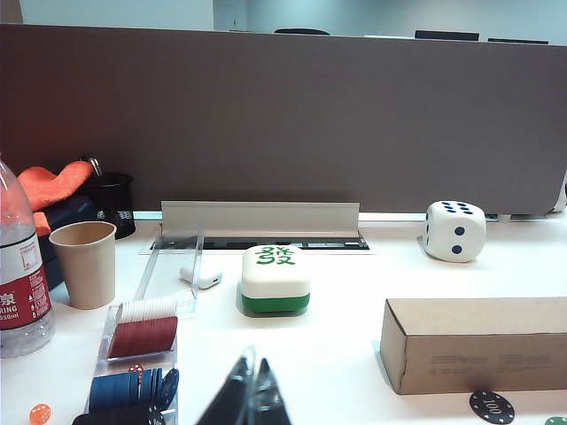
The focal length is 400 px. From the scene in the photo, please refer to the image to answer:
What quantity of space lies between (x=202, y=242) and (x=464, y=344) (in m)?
0.422

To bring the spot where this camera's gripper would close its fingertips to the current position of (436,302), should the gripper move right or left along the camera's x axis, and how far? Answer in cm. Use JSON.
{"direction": "right", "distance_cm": 15.9}

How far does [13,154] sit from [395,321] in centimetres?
71.4

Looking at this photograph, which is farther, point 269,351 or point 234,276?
point 234,276

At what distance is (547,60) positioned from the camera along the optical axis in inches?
27.71

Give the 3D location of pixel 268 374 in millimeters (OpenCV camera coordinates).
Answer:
(-22, 161, 405)

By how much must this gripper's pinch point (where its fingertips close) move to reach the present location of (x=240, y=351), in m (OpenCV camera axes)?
(-0.045, 0.111, 0.340)

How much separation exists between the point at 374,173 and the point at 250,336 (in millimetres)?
428

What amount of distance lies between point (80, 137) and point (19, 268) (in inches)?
15.36

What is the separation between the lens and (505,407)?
37.1cm

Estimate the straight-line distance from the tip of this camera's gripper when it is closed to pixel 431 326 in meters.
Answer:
0.324

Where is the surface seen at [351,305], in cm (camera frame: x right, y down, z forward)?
(7.9, 11.9, 52.5)

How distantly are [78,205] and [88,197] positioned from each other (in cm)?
6.6

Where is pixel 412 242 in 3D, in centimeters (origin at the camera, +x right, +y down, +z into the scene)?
(21.7, 5.1, 72.0)

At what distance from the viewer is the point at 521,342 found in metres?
0.375

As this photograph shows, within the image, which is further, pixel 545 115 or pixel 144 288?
pixel 545 115

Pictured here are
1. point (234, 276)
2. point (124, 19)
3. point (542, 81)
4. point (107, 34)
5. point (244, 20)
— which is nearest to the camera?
point (234, 276)

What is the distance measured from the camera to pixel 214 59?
0.677 metres

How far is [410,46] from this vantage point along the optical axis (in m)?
0.685

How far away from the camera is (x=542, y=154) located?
76.8 centimetres

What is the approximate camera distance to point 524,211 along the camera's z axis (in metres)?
0.812

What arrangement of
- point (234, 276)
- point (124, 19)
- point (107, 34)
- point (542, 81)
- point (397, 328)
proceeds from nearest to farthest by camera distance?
point (397, 328) → point (234, 276) → point (107, 34) → point (542, 81) → point (124, 19)

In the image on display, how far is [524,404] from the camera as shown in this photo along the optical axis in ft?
1.237

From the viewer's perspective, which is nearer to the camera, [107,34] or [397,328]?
[397,328]

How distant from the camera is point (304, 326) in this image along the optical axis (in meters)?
0.481

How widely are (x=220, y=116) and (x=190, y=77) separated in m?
0.079

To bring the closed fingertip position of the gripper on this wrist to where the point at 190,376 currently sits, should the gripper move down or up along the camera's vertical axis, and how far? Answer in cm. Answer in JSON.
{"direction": "down", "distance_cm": 12.3}
